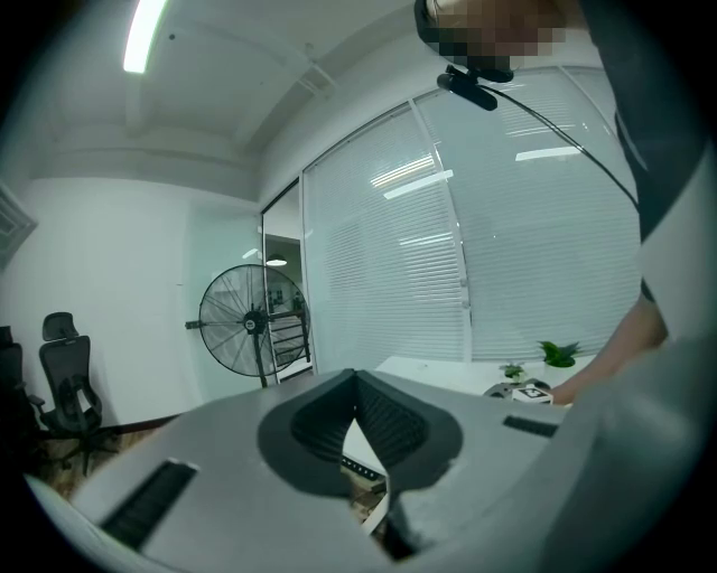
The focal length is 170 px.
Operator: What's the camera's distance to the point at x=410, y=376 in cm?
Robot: 64.6
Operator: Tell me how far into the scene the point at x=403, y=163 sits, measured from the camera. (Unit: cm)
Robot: 84.2
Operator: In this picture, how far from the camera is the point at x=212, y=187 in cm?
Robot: 143.9
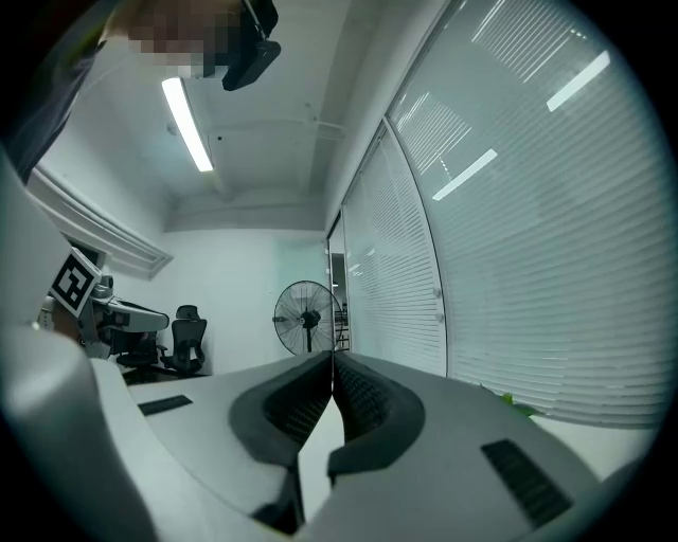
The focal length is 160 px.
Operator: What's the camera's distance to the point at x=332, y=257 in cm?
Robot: 269.8
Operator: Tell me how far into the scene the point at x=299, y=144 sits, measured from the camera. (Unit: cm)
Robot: 193.1
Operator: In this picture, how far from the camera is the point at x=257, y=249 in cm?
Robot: 240.8
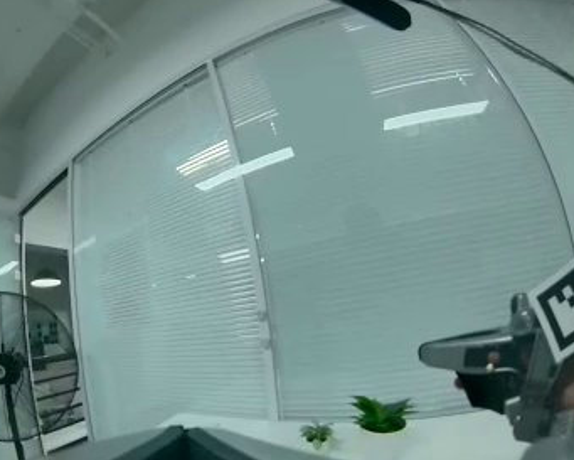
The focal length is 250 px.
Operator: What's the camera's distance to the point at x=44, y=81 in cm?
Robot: 160.0
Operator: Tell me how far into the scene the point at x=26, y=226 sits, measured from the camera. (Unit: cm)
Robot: 149.1
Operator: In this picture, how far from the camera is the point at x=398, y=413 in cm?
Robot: 49.9
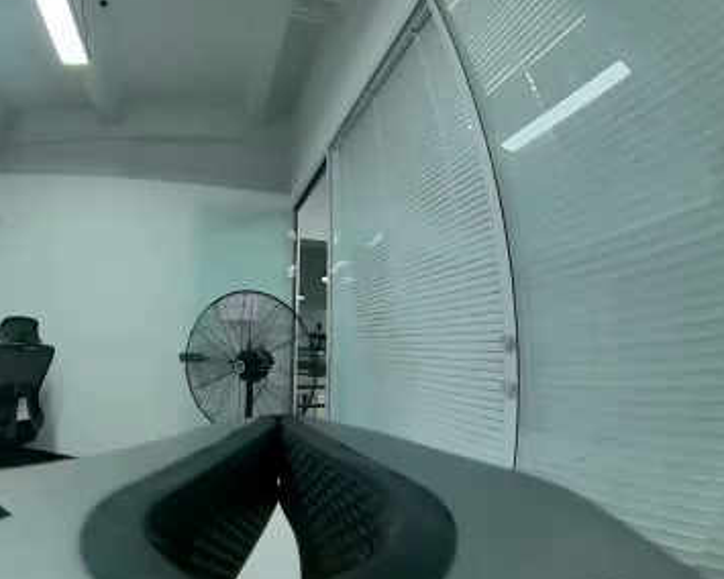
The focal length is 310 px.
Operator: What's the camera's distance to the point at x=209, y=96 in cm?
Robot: 238.2
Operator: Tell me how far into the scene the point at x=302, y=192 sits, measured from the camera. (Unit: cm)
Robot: 236.4
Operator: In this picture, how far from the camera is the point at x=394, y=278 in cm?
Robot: 115.6
